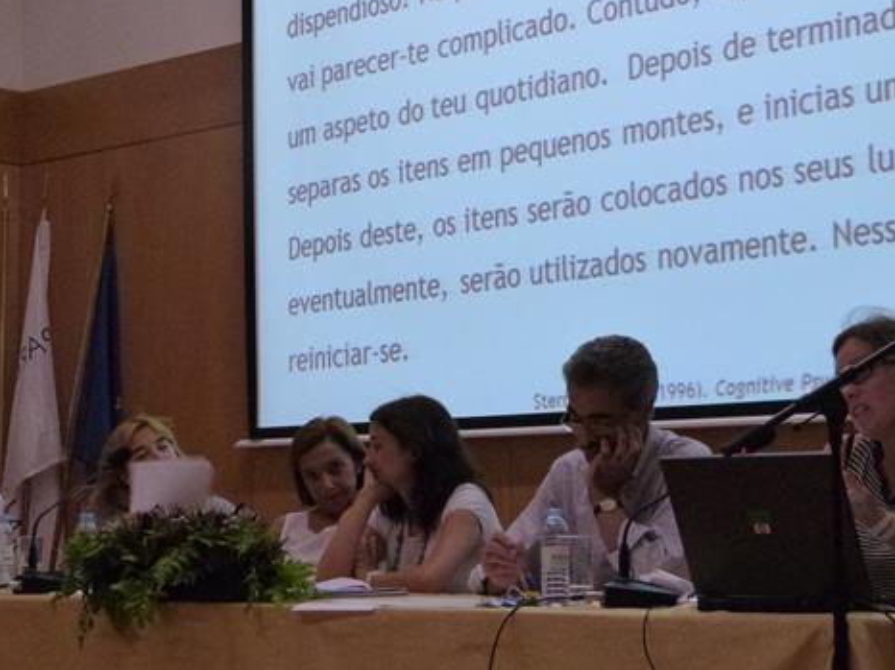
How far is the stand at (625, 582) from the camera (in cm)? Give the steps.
Edges: (660, 496), (660, 607)
Actual span ≈ 22.3 cm
Span in the image = 607 - 496 = 111 px
Focal length ≈ 2060 px
Depth = focal length × actual span / span in the image = 2060 × 22.3 / 111 = 413.9 cm
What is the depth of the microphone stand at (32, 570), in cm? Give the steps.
Edges: (63, 496), (55, 592)
Actual span ≈ 25.4 cm
Span in the image = √((63 - 55)² + (592 - 496)²) = 96 px
Depth = focal length × actual span / span in the image = 2060 × 25.4 / 96 = 545.0 cm
